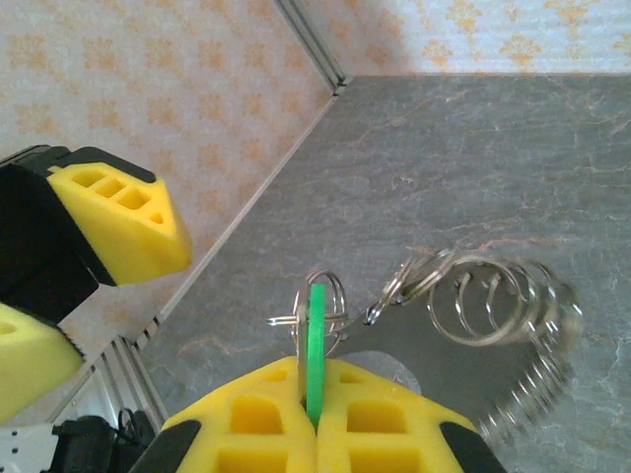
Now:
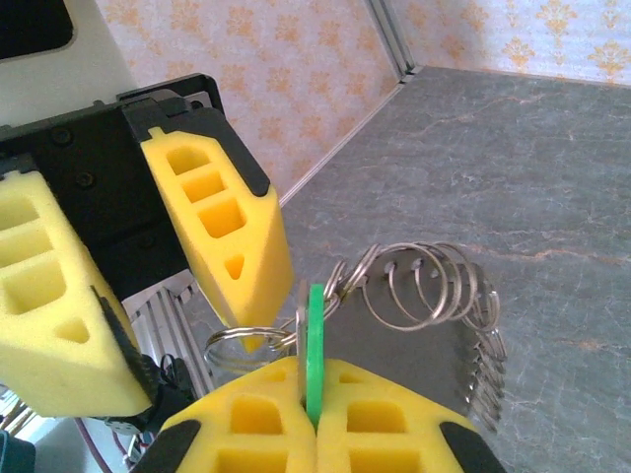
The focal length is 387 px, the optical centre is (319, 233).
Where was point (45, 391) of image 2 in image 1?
moved
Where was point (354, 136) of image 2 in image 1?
[294, 153]
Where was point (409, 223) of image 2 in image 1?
[356, 232]
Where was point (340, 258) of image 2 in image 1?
[294, 278]
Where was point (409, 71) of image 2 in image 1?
[341, 83]
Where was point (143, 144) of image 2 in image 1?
moved
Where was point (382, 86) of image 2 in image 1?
[316, 100]
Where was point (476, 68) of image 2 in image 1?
[402, 72]
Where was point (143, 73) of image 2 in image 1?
[61, 116]
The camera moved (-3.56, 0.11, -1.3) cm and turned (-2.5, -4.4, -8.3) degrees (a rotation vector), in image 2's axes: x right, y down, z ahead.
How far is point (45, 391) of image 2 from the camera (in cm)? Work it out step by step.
Same point in image 1: it moved, so can't triangulate
Estimated depth ≈ 8.1 cm
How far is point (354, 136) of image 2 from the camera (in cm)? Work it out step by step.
Same point in image 1: (294, 153)
Lens distortion: small
With the camera's turn undone = (294, 153) rotated by (2.5, 4.4, 8.3) degrees = (337, 135)
Disparity in x = 337 - 354 = -17 px
Pixels from centre = 337 - 319 = 18 px
Depth = (focal length * move right - pixels from centre * move ahead) / disparity = (387 * (-3.56) - 18 * (-1.3)) / (-17) = (-1377.72 - (-23.4)) / (-17) = -1354.32 / (-17) = 79.7 cm
